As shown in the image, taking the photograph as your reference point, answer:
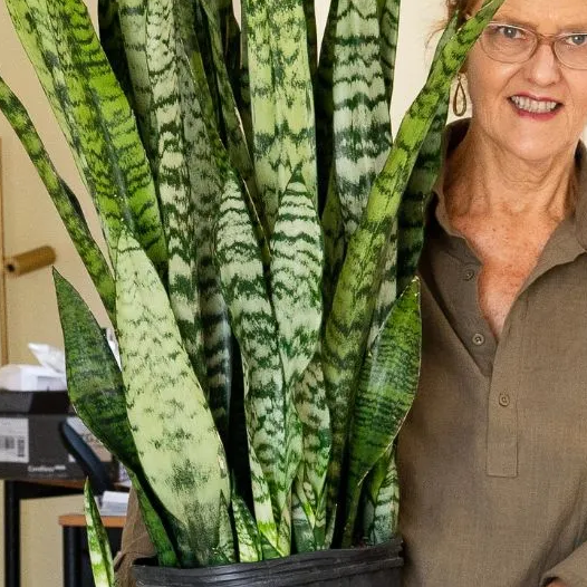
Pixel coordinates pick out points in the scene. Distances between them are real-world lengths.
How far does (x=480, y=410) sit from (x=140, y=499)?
325mm

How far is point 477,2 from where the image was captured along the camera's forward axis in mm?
1610

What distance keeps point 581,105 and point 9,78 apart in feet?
14.0

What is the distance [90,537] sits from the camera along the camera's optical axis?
4.80 feet

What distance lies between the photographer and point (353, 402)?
4.67 feet

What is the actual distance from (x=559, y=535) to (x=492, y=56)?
1.40ft

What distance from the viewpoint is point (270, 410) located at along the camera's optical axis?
4.43 feet

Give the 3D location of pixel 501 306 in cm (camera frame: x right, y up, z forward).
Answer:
(19, -1, 161)

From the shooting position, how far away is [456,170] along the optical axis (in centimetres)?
168

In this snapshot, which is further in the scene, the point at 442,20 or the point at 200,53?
the point at 442,20

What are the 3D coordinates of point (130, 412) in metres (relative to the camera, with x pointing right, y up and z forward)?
(-0.13, -0.09, 1.35)

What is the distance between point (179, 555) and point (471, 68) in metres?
0.52

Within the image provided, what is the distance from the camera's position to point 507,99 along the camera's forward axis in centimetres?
158

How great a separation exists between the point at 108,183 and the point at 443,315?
0.37m

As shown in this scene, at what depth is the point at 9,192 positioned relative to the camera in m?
5.73

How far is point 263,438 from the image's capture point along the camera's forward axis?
135 centimetres

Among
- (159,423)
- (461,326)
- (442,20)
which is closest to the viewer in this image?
(159,423)

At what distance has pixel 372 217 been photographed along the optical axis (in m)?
1.35

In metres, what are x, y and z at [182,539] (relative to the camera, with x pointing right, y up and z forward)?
(-0.09, -0.19, 1.38)

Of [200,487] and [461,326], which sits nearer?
[200,487]

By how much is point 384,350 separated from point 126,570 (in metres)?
0.36

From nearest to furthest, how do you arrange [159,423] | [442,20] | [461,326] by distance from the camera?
1. [159,423]
2. [461,326]
3. [442,20]
